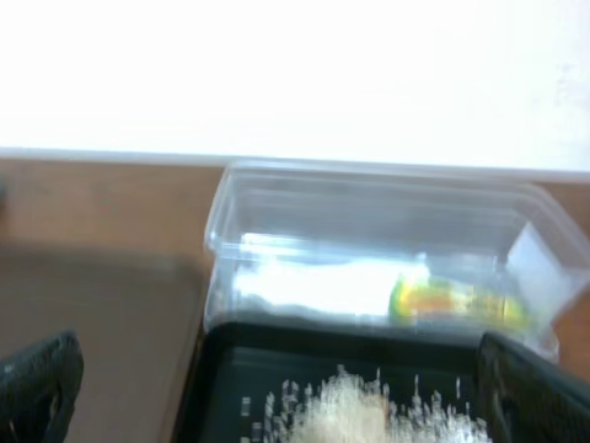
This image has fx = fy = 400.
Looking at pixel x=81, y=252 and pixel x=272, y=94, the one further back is pixel x=272, y=94.
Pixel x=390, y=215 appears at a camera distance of 434 mm.
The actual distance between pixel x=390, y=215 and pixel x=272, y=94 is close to 263 mm.
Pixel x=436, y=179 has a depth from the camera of 616 mm.
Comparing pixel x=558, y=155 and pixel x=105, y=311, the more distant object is pixel x=558, y=155.
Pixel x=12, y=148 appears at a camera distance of 603 mm.
